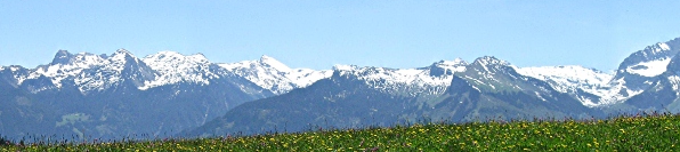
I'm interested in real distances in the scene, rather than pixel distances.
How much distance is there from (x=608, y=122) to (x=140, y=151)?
1287cm

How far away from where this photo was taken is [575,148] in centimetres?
1897

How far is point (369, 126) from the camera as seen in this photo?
82.3 feet

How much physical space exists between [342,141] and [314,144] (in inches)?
38.9

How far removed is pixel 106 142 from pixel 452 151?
9.65 meters

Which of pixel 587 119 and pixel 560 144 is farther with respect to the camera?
pixel 587 119

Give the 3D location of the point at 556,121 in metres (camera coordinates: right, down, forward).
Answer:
(6.08, 1.28, 24.69)

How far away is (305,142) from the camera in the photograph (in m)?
21.8

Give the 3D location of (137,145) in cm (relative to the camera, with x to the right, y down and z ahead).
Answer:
(-510, 175, 2202)

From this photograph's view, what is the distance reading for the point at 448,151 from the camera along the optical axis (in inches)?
757

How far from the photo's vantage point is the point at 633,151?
722 inches

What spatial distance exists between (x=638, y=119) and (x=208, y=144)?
40.2ft

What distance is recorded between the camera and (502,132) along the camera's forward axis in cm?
2217

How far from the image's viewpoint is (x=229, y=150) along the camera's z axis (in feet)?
68.0

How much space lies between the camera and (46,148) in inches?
867

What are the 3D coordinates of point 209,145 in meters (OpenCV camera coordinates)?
(-3.28, 1.74, 21.92)

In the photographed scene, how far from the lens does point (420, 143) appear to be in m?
20.4

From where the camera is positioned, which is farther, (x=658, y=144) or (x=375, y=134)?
(x=375, y=134)

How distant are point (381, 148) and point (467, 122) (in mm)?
6213

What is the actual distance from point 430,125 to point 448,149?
5056 millimetres
